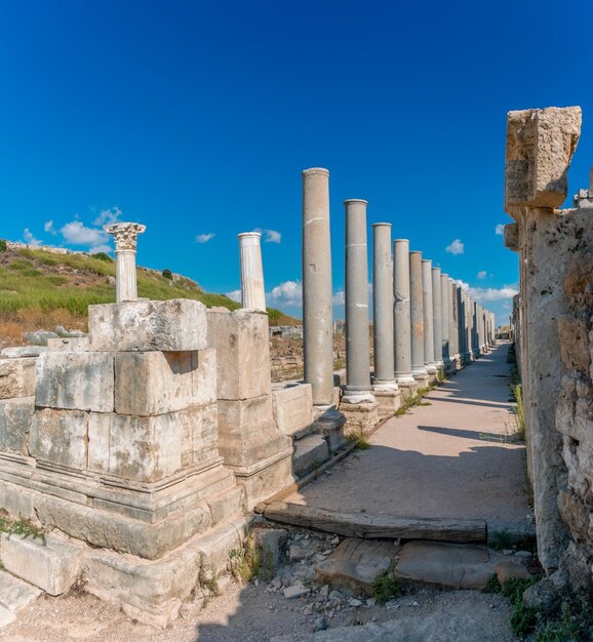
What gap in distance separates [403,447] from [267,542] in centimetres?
414

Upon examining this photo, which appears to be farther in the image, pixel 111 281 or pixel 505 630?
pixel 111 281

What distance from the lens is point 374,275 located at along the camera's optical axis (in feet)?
40.0

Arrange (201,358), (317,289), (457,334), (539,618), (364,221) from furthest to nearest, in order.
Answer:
1. (457,334)
2. (364,221)
3. (317,289)
4. (201,358)
5. (539,618)

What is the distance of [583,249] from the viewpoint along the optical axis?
3.42 m

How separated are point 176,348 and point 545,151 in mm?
3207

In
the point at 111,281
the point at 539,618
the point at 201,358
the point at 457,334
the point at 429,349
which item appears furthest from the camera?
the point at 111,281

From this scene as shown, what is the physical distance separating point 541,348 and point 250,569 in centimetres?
307

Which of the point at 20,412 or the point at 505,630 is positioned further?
the point at 20,412

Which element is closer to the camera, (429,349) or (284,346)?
(429,349)

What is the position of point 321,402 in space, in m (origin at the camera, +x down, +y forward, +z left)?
(1.39, 8.40, -0.43)

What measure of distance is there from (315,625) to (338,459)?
3611 mm

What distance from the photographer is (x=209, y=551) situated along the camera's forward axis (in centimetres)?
418

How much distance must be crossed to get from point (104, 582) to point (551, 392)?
3.79m

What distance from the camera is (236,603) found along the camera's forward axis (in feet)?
13.2

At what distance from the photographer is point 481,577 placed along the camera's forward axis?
371 cm

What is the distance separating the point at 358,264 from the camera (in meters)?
10.2

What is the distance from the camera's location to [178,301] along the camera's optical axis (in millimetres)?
4316

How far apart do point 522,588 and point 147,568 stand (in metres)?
2.76

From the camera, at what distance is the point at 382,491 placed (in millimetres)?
5953

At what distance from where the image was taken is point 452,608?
11.4ft

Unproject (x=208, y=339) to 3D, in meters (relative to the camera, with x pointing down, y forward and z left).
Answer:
(0.20, 5.29, 0.94)

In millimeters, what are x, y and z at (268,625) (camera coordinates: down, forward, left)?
(2284, 3705, 212)
